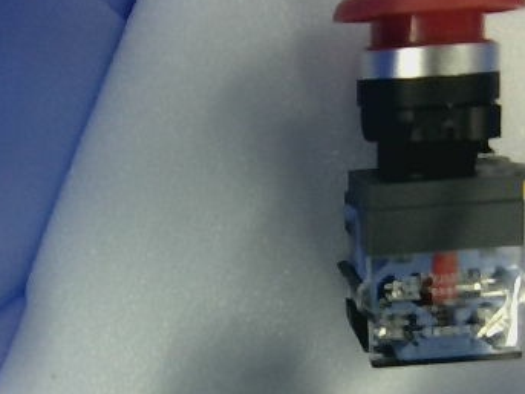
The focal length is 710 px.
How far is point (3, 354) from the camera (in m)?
0.186
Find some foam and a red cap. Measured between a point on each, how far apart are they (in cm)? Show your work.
Foam: pixel (187, 293), depth ≈ 18.8 cm
Red cap: pixel (424, 14), depth ≈ 14.3 cm
Gap across the image ≈ 7.9 cm
Depth gap = 18.8 - 14.3 = 4.5 cm
Distance = √(gap across the image² + depth gap²) = √(7.9² + 4.5²) = 9.1 cm
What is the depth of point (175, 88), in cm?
18.0
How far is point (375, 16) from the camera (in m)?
0.146
